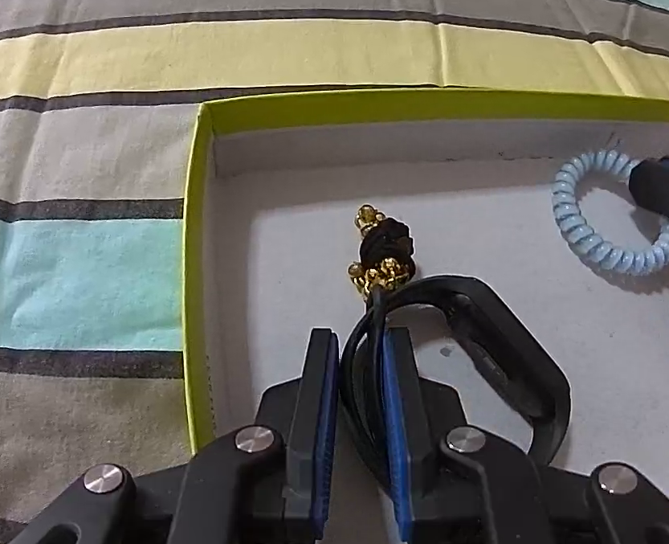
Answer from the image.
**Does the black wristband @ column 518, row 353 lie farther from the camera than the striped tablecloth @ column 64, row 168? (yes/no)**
No.

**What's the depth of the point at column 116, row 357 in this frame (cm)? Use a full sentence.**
The camera is separated from the point at column 116, row 357 by 12.8 centimeters.

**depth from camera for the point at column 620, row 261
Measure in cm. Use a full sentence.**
From the lens, the point at column 620, row 261 is about 15.2 centimeters away.

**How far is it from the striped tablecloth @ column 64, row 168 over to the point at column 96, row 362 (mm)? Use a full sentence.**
The vector from the striped tablecloth @ column 64, row 168 to the point at column 96, row 362 has a length of 72 millimeters.

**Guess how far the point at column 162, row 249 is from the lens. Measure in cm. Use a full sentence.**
The distance from the camera to the point at column 162, row 249 is 14.4 centimeters.

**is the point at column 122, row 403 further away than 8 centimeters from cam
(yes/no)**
Yes.

